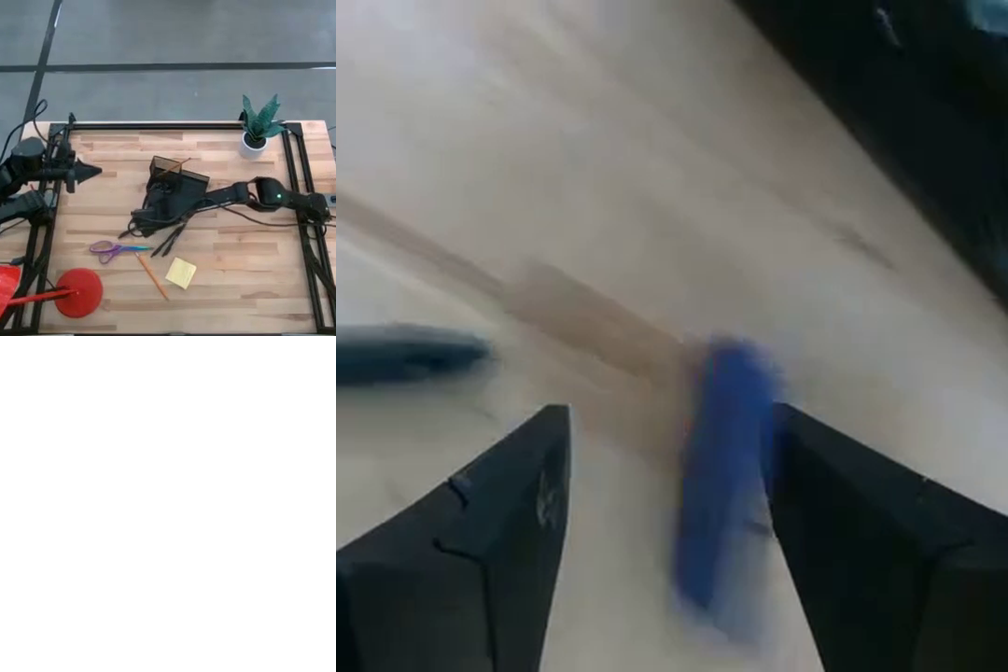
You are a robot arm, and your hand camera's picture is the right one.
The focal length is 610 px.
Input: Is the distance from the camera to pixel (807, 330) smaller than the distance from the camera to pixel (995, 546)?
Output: Nope.
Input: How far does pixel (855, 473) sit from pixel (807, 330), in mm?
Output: 44mm.
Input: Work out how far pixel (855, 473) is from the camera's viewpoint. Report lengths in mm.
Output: 80mm.
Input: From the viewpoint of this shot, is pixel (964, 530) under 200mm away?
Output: Yep.
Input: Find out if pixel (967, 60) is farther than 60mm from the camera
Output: Yep.
